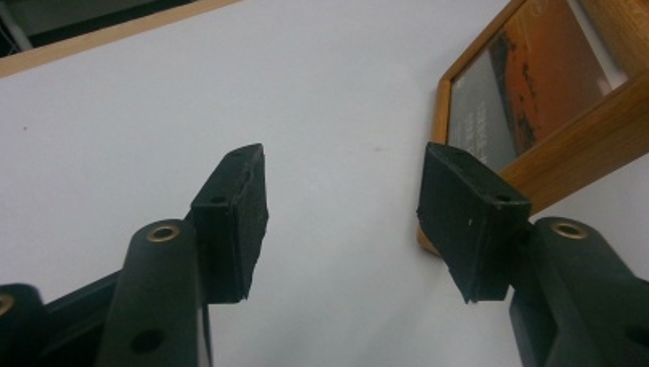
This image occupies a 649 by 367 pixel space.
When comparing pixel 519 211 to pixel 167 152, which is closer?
pixel 519 211

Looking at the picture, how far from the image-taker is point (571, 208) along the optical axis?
21.4 cm

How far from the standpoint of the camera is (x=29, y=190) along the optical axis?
0.215 metres

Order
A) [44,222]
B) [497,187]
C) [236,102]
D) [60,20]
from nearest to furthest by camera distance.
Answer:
[497,187] → [44,222] → [236,102] → [60,20]

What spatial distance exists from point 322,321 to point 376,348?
2.7 cm

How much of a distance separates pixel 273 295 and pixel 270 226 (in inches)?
1.70

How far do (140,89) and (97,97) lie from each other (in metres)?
0.034

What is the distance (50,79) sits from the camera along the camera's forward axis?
0.310 m

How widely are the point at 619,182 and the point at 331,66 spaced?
24.2 cm

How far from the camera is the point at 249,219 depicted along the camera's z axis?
90 millimetres

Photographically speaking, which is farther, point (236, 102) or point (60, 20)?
point (60, 20)

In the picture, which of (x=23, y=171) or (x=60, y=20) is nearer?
(x=23, y=171)

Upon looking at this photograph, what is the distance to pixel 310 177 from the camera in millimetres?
229

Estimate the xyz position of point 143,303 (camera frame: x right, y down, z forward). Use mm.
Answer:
(-30, 20, 57)

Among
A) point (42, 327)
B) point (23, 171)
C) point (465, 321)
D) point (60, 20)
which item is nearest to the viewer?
point (42, 327)

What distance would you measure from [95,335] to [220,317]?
0.336 ft

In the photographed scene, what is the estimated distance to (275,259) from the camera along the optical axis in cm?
18.5

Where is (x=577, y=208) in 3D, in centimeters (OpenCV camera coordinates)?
(15.6, 1.5, 21.4)

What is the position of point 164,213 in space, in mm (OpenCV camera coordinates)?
(-95, 18, 205)

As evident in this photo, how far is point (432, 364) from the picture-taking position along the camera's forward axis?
0.150 m

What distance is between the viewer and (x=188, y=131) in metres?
0.260

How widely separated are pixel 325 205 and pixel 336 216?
1.1 centimetres

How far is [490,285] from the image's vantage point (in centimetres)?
8.2
